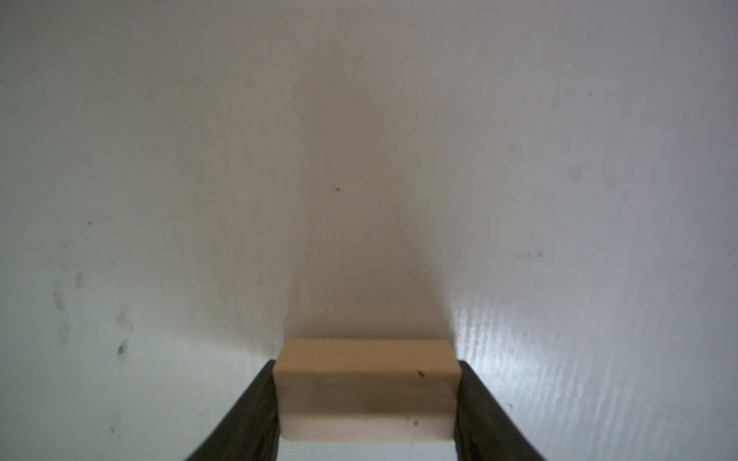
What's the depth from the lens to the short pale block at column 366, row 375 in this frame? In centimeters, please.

7.8 cm

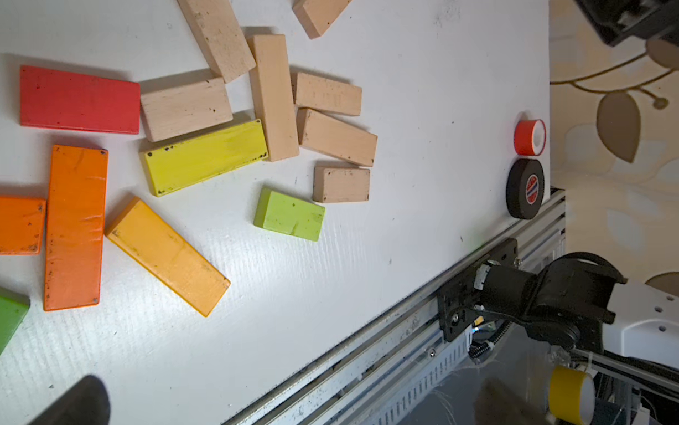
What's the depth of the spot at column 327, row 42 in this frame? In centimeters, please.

32.1 cm

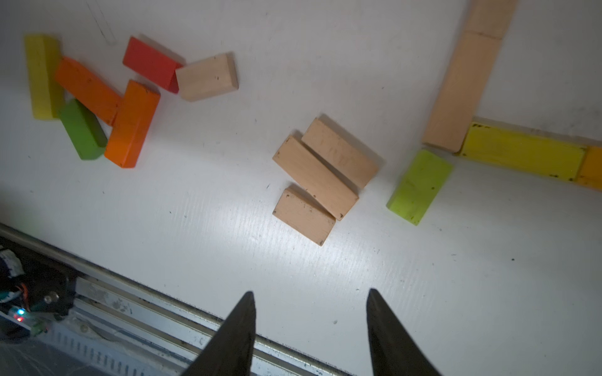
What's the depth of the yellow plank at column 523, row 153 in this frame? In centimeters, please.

18.0 cm

